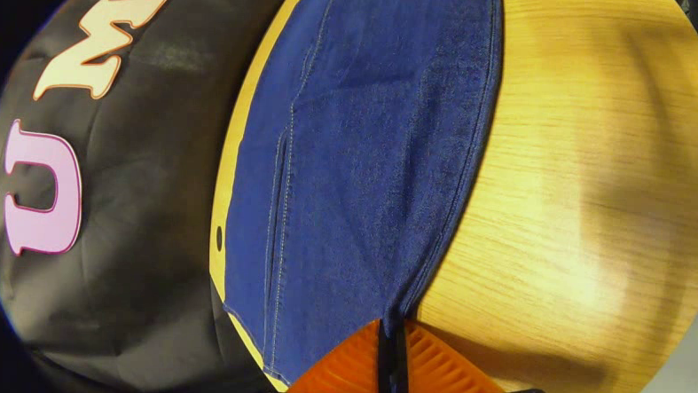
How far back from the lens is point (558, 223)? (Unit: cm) I'd say 7.9 centimeters.
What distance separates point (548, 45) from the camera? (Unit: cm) 8.1 centimeters.
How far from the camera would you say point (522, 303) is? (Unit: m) I'd estimate 0.086 meters.
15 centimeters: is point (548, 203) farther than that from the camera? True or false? false
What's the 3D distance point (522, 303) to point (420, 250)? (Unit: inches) Around 2.1 inches, point to point.
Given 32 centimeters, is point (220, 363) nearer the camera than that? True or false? false
